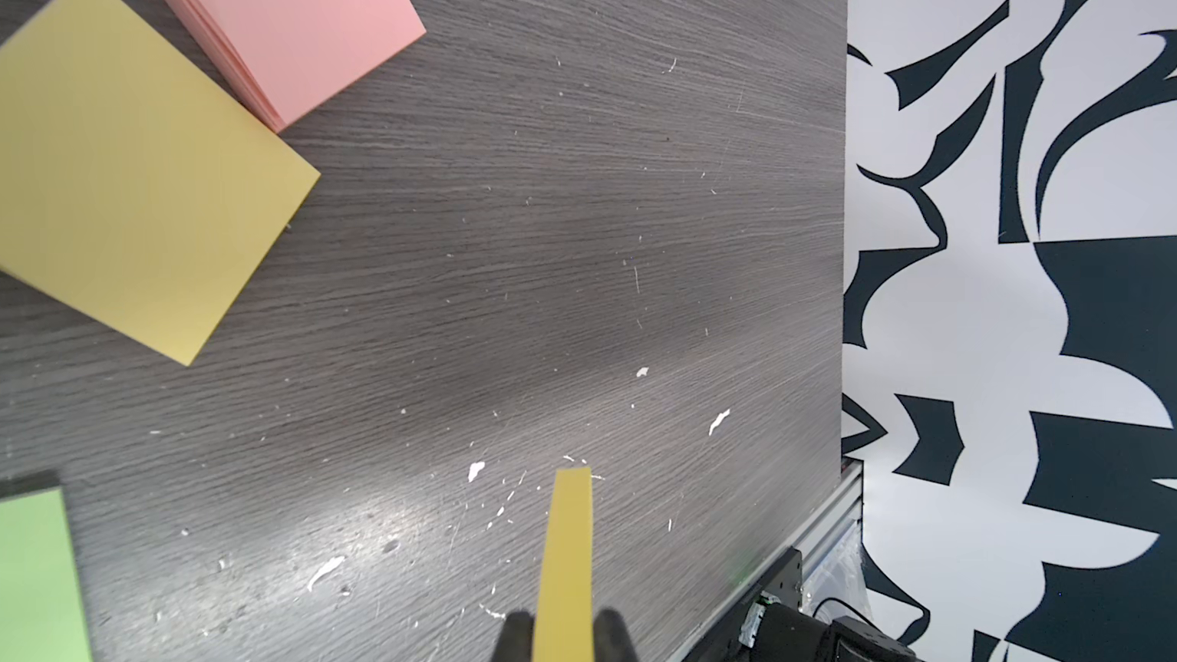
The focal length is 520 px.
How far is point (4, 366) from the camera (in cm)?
14.0
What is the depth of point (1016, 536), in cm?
57.7
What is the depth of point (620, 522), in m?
0.33
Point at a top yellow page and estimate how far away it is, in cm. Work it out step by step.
Pixel: (87, 166)
Edges: (14, 276), (196, 67)
Span in the image = √((196 − 14)² + (276 − 67)²) = 277 px
Physical span ≈ 7.3 cm
Depth = focal length × physical span ÷ span in the image = 520 × 7.3 ÷ 277 = 13.7 cm
